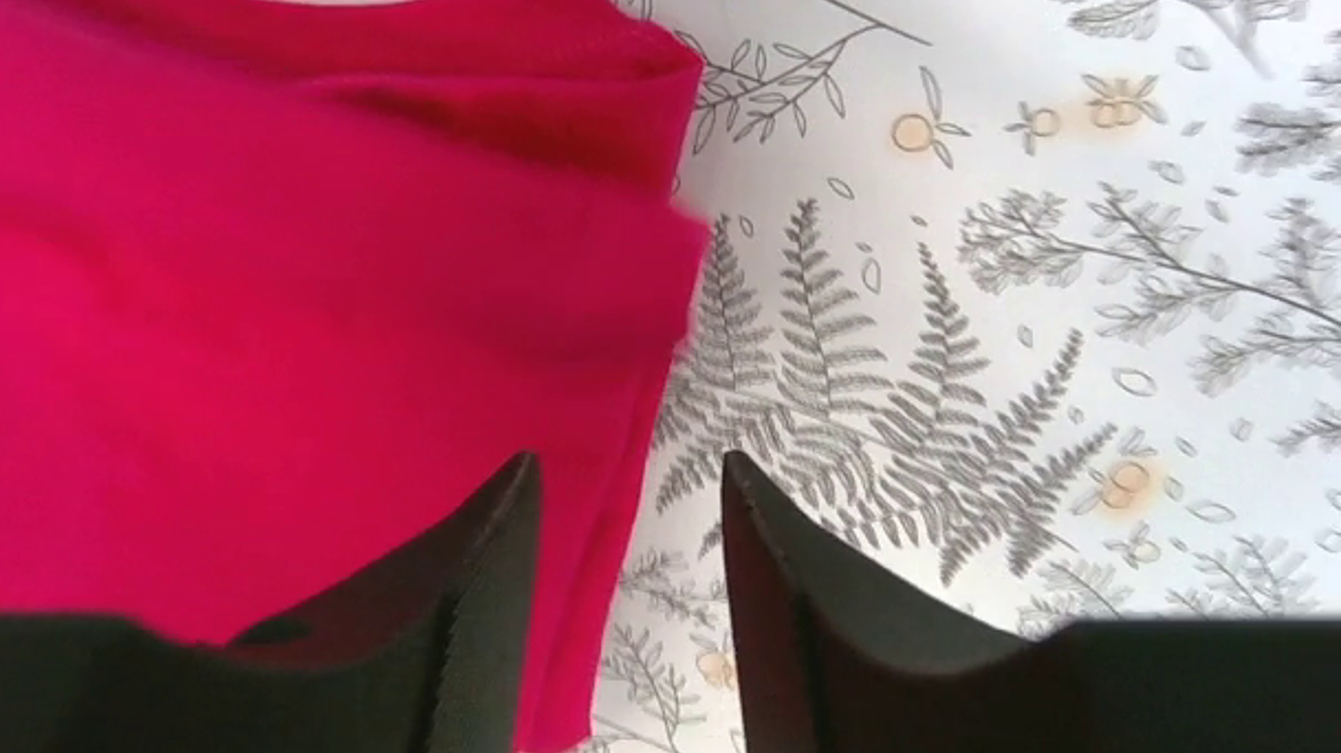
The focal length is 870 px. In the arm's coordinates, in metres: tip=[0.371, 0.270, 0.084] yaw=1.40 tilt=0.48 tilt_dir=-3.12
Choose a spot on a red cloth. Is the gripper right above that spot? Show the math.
Red cloth: pixel (280, 265)
Where the gripper would land: (659, 335)
Gap right in the image: about -0.087 m
Gap up in the image: about 0.017 m
Image right, in the arm's axes = (cos(yaw), sin(yaw)) = (cos(1.40), sin(1.40)) = (0.170, 0.985)
Image up, in the arm's axes = (-sin(yaw), cos(yaw)) = (-0.985, 0.170)
Move = gap right * image right + gap up * image up = -0.087 * (0.170, 0.985) + 0.017 * (-0.985, 0.170) = (-0.032, -0.083) m
New position = tip + move = (0.371, 0.270) + (-0.032, -0.083) = (0.339, 0.187) m
Length of the move = sqrt((-0.032)^2 + (-0.083)^2) = 0.089 m
Lined up (within 0.02 m)? 0.089 >= 0.02, so no
